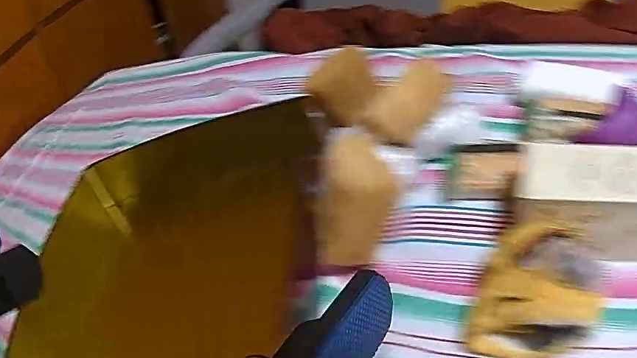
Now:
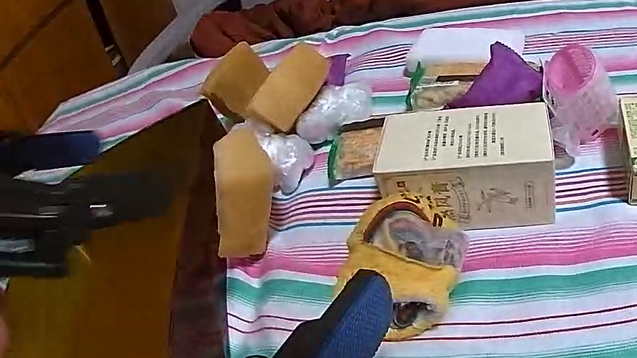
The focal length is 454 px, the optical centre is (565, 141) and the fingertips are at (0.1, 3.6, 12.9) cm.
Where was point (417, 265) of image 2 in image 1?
[574, 291]
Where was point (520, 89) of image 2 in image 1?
out of view
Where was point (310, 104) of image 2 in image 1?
[424, 119]
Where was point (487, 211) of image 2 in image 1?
[624, 244]
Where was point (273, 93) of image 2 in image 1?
[396, 104]
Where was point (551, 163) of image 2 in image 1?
out of view
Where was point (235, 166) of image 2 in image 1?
[358, 173]
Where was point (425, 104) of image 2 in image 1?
[544, 135]
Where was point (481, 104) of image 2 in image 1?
[609, 143]
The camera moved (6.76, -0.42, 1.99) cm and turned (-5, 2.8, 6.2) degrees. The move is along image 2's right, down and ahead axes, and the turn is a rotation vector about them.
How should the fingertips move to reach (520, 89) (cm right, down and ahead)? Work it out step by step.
Match in image 1: out of view, so can't triangulate
Depth by eye: about 29.6 cm
Right of the camera = (x - centre x) * depth / focal length = (520 - 565) * 29.6 / 454 = -2.9 cm
Down from the camera = (y - centre y) * depth / focal length = (89 - 141) * 29.6 / 454 = -3.4 cm
Offset = (right, down, depth) - fingertips = (-2.9, -3.4, 29.6) - (0.1, 3.6, 12.9) = (-3.0, -7.0, 16.7) cm
If I closed now, would that point be between the fingertips? no
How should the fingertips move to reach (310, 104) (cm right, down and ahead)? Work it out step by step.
Match in image 1: (424, 119)
Lens distortion: too large to triangulate
Depth by eye: about 29.1 cm
Right of the camera: about -18.5 cm
Down from the camera: about -2.7 cm
Offset = (right, down, depth) - fingertips = (-18.5, -2.7, 29.1) - (0.1, 3.6, 12.9) = (-18.6, -6.3, 16.2) cm
If I closed now, would that point be between the fingertips? no
